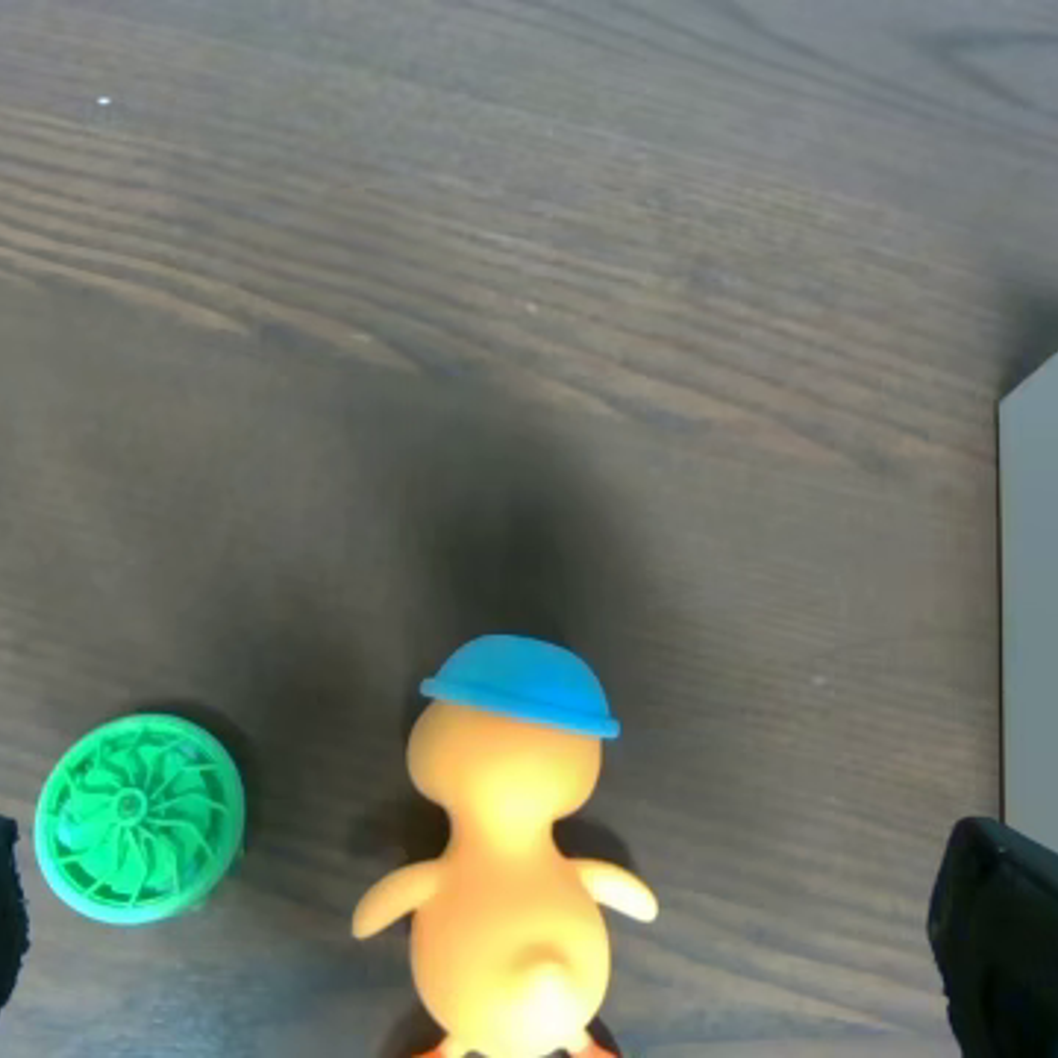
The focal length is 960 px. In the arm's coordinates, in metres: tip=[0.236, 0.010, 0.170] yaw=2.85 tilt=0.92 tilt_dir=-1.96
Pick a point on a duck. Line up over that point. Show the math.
Duck: pixel (506, 900)
Going straight down, the gripper lands at: (368, 950)
Gap right in the picture ≈ 0.030 m
Gap up in the picture ≈ 0.010 m
Picture right, in the arm's axes = (cos(yaw), sin(yaw)) = (cos(2.85), sin(2.85)) = (-0.958, 0.287)
Picture up, in the arm's axes = (-sin(yaw), cos(yaw)) = (-0.287, -0.958)
Move = gap right * picture right + gap up * picture up = 0.030 * (-0.958, 0.287) + 0.010 * (-0.287, -0.958) = (-0.032, -0.001) m
Target = tip + move = (0.236, 0.010) + (-0.032, -0.001) = (0.204, 0.009) m
Distance to move = sqrt((-0.032)^2 + (-0.001)^2) = 0.032 m
Already lined up (within 0.02 m)? 0.032 >= 0.02, so no
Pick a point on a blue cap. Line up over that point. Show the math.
Blue cap: pixel (521, 677)
Going straight down, the gripper lands at: (368, 950)
Gap right in the picture ≈ 0.033 m
Gap up in the picture ≈ 0.064 m
Picture right, in the arm's axes = (cos(yaw), sin(yaw)) = (cos(2.85), sin(2.85)) = (-0.958, 0.287)
Picture up, in the arm's axes = (-sin(yaw), cos(yaw)) = (-0.287, -0.958)
Move = gap right * picture right + gap up * picture up = 0.033 * (-0.958, 0.287) + 0.064 * (-0.287, -0.958) = (-0.050, -0.052) m
Target = tip + move = (0.236, 0.010) + (-0.050, -0.052) = (0.186, -0.042) m
Distance to move = sqrt((-0.050)^2 + (-0.052)^2) = 0.072 m
Already lined up (within 0.02 m)? 0.072 >= 0.02, so no
